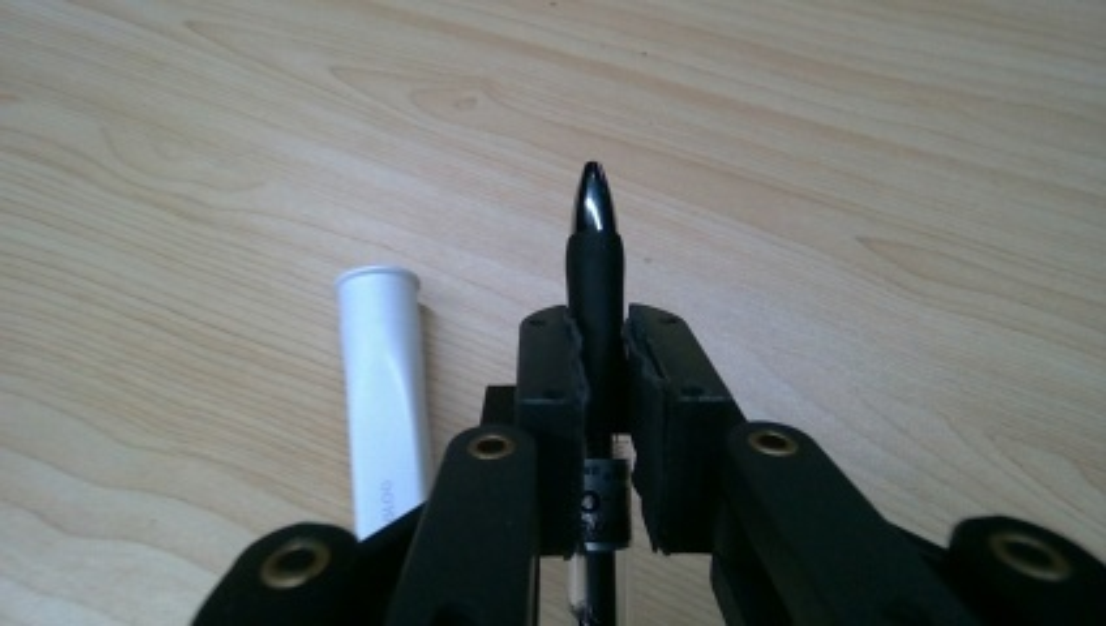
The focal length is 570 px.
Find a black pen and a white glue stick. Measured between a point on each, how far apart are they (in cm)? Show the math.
Black pen: at (593, 256), depth ≈ 9.8 cm
White glue stick: at (379, 290), depth ≈ 16.8 cm
Gap across the image ≈ 5.8 cm
Depth gap = 16.8 − 9.8 = 7.0 cm
Straight-line distance = √(gap across the image² + depth gap²) = √(5.8² + 7.0²) = 9.1 cm
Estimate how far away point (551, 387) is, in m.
0.080
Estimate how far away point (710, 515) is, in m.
0.078
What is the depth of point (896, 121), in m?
0.220
